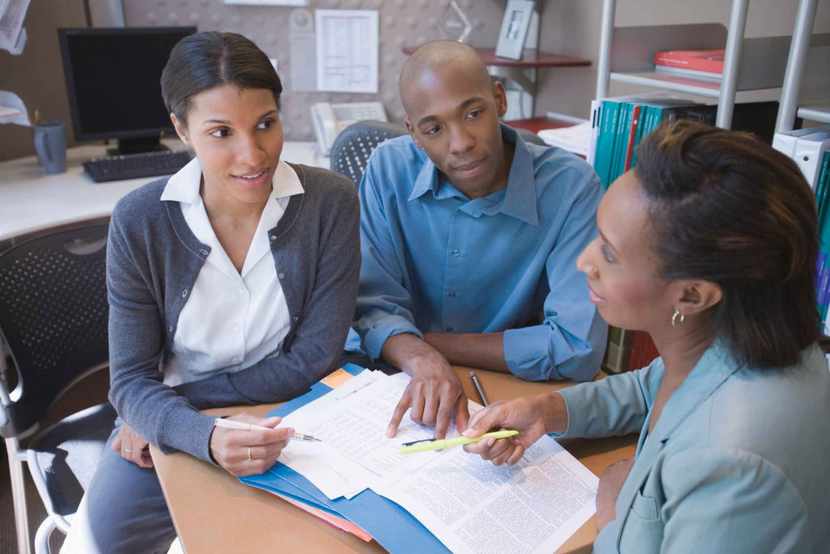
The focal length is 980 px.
(1) Please work out how wide the yellow highlighter is.
Solution: about 0.01m
(2) Looking at this photo, what's the depth of the yellow highlighter?
Solution: about 1.25m
(3) Give your best guess for how wide the computer monitor is.
Solution: about 0.33m
